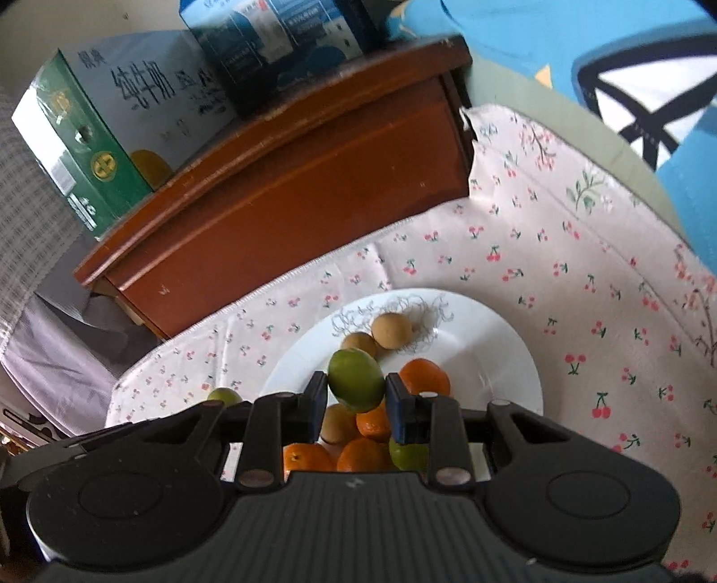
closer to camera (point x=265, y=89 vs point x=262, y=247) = Point x=262, y=247.
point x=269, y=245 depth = 0.34 m.
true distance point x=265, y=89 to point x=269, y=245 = 0.29 m.
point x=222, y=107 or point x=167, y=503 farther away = Point x=222, y=107.
